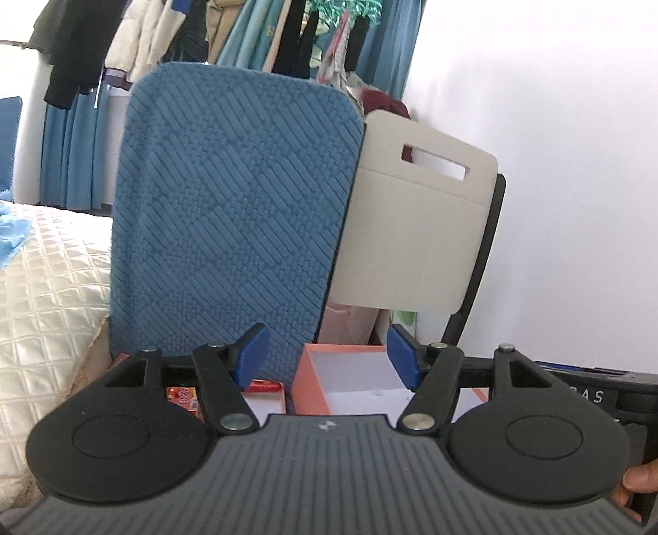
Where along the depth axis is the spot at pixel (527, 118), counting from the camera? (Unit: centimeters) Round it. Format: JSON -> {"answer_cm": 61}
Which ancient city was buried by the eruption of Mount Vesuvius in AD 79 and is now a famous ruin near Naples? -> Pompeii
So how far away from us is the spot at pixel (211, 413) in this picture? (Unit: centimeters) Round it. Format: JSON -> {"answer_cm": 6}
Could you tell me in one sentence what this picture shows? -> A dark gripper reaches into a room where a textured panel and a pale board with a handle slot stand behind an open box, with a quilted mattress to the left and clothes hanging above.
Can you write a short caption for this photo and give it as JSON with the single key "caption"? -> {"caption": "A gripper's view of a lived-in room with hanging laundry and a quilted mattress"}
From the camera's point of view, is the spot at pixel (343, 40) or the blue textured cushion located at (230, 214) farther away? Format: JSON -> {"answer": "spot at pixel (343, 40)"}
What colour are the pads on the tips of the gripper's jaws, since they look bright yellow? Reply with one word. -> Blue
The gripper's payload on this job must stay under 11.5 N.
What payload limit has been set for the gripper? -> The payload must stay under 11.5 N.
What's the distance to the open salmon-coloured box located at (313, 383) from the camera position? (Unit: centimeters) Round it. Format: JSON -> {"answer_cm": 41}
